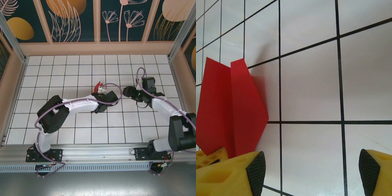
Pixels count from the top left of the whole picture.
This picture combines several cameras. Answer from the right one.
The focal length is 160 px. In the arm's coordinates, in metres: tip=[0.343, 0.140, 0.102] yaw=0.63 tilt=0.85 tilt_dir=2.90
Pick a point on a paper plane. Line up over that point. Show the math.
Paper plane: pixel (231, 108)
Where the gripper would land: (364, 142)
Offset right in the picture ≈ -0.180 m
Offset up in the picture ≈ 0.046 m
Picture right, in the arm's axes = (cos(yaw), sin(yaw)) = (cos(0.63), sin(0.63)) = (0.808, 0.589)
Picture up, in the arm's axes = (-sin(yaw), cos(yaw)) = (-0.589, 0.808)
Move = offset right × picture right + offset up × picture up = -0.180 × (0.808, 0.589) + 0.046 × (-0.589, 0.808) = (-0.173, -0.069) m
Target = tip + move = (0.343, 0.140) + (-0.173, -0.069) = (0.170, 0.071) m
Length of the move = √((-0.173)² + (-0.069)²) = 0.186 m
Already lined up (within 0.02 m)? 0.186 ≥ 0.02, so no
